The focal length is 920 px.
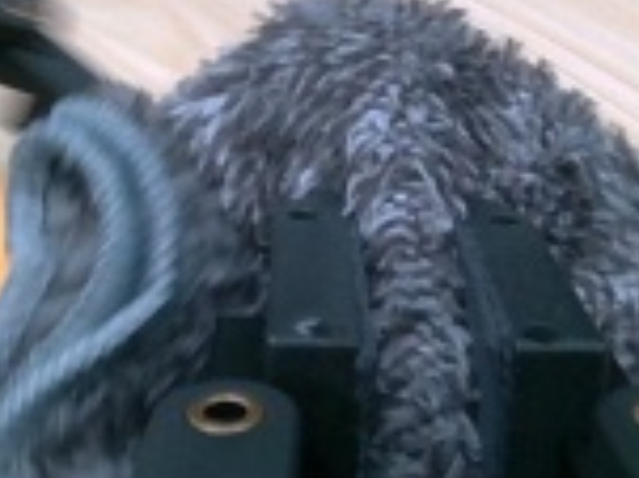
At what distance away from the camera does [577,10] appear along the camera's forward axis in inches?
15.53

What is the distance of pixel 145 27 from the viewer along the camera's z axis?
0.388 m

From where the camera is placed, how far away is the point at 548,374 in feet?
0.238

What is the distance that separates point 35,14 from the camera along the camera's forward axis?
0.562 feet

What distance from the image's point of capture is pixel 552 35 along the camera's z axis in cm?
38.0

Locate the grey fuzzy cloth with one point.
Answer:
(509, 154)

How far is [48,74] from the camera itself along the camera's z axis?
171mm
